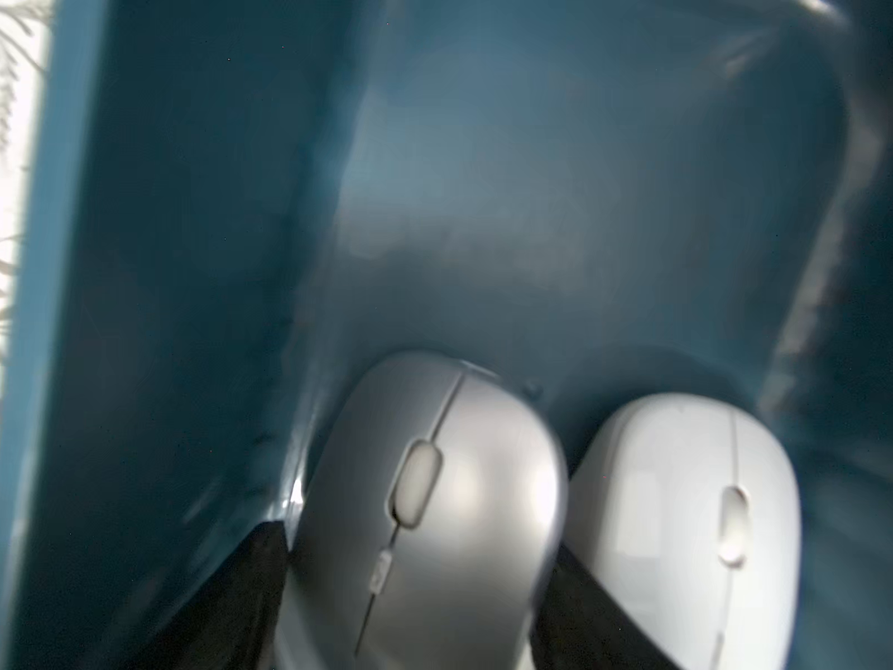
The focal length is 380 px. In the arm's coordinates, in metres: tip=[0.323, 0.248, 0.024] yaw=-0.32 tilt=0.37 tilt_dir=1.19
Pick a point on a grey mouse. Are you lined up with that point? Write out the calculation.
Grey mouse: at (432, 517)
Spot straight below the gripper: (409, 542)
Gap right in the picture: about 0.004 m
Gap up in the picture: about 0.017 m
Picture right, in the arm's axes = (cos(yaw), sin(yaw)) = (cos(-0.32), sin(-0.32)) = (0.949, -0.315)
Picture up, in the arm's axes = (-sin(yaw), cos(yaw)) = (0.315, 0.949)
Move = gap right * picture right + gap up * picture up = 0.004 * (0.949, -0.315) + 0.017 * (0.315, 0.949) = (0.009, 0.015) m
New position = tip + move = (0.323, 0.248) + (0.009, 0.015) = (0.332, 0.263) m
Distance to move = sqrt(0.009^2 + 0.015^2) = 0.017 m
Lined up (within 0.02 m)? 0.017 < 0.02, so yes
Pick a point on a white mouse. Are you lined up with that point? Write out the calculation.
White mouse: at (681, 526)
Spot straight below the gripper: (409, 542)
Gap right in the picture: about 0.064 m
Gap up in the picture: about 0.007 m
Picture right, in the arm's axes = (cos(yaw), sin(yaw)) = (cos(-0.32), sin(-0.32)) = (0.949, -0.315)
Picture up, in the arm's axes = (-sin(yaw), cos(yaw)) = (0.315, 0.949)
Move = gap right * picture right + gap up * picture up = 0.064 * (0.949, -0.315) + 0.007 * (0.315, 0.949) = (0.063, -0.014) m
New position = tip + move = (0.323, 0.248) + (0.063, -0.014) = (0.386, 0.234) m
Distance to move = sqrt(0.063^2 + (-0.014)^2) = 0.065 m
Lined up (within 0.02 m)? 0.065 >= 0.02, so no
